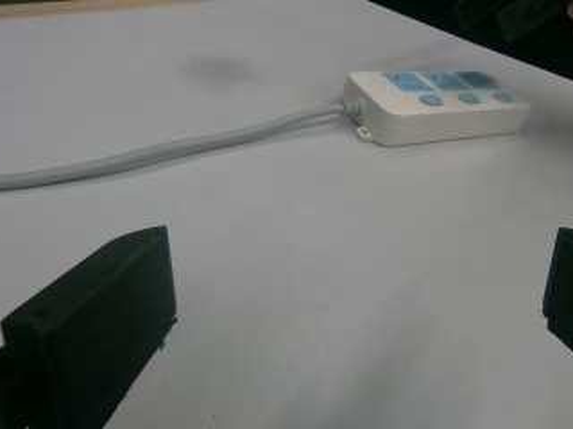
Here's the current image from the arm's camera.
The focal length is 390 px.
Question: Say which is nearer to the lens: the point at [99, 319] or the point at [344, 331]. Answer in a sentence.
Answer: In this photo, of the point at [99, 319] and the point at [344, 331], the one closer to the camera is the point at [99, 319].

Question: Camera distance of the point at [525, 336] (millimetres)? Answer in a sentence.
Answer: From where the picture was taken, the point at [525, 336] is about 177 mm away.

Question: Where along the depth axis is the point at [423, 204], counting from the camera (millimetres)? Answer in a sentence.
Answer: From where the picture was taken, the point at [423, 204] is about 243 mm away.

